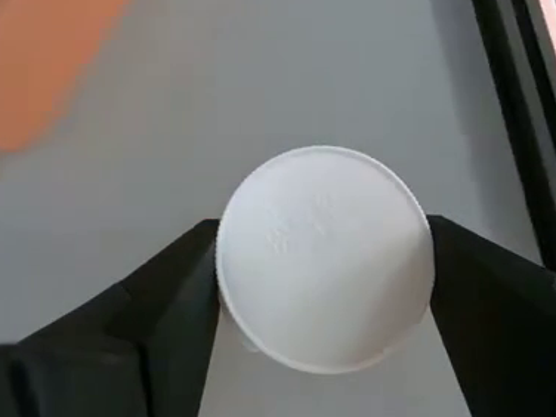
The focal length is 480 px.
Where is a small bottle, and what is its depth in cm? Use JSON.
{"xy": [324, 278], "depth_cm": 9.2}
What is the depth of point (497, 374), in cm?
7.6
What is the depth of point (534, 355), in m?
0.066
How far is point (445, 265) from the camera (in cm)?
9.1
